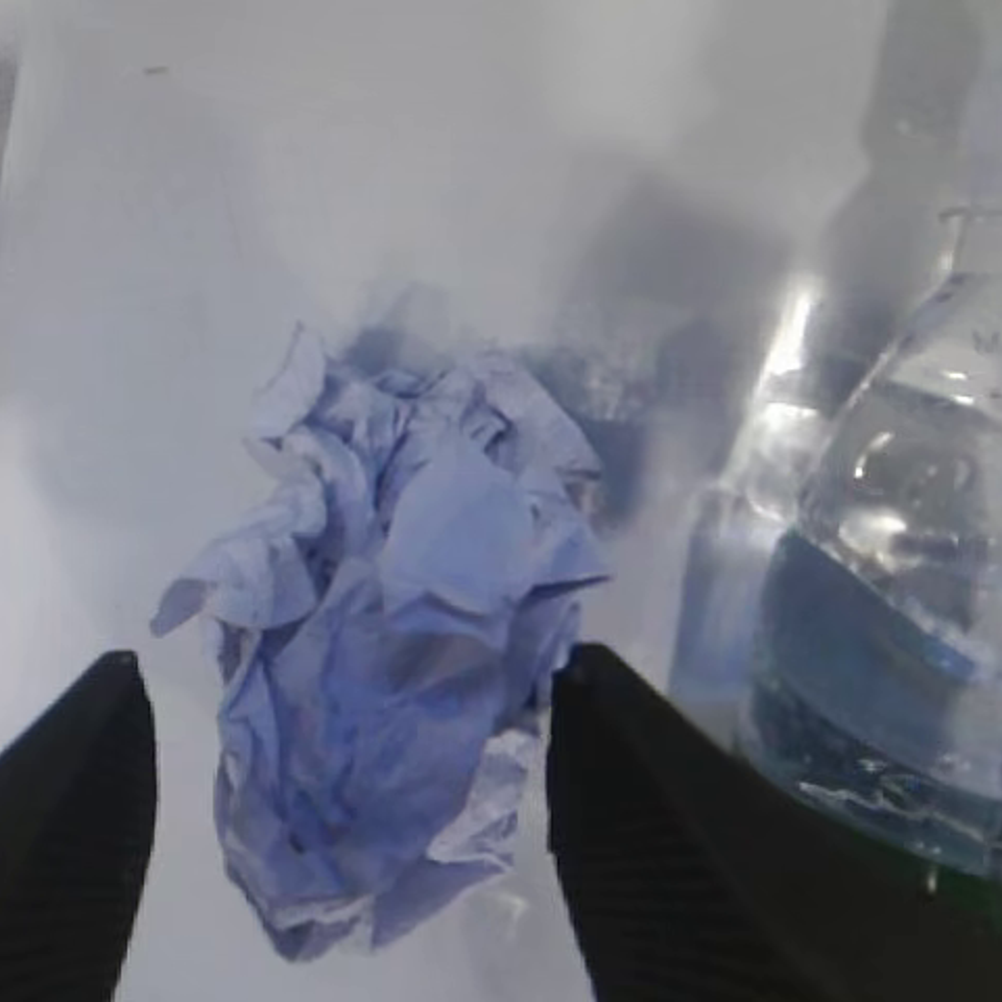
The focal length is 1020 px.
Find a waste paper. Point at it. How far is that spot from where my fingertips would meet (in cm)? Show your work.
Where the fingertips would meet: pixel (343, 676), depth ≈ 12.1 cm
Waste paper: pixel (401, 627), depth ≈ 12.4 cm
Forward = object depth - fingertip depth = 12.4 - 12.1 = 0.3 cm
Right of the fingertips ≈ 0.7 cm
Down from the fingertips ≈ -0.5 cm
Total distance = √(forward² + right² + down²) = √(0.3² + 0.7² + (-0.5)²) = 0.9 cm
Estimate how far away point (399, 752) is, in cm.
12.0
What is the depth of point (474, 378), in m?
0.165
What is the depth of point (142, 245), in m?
0.168
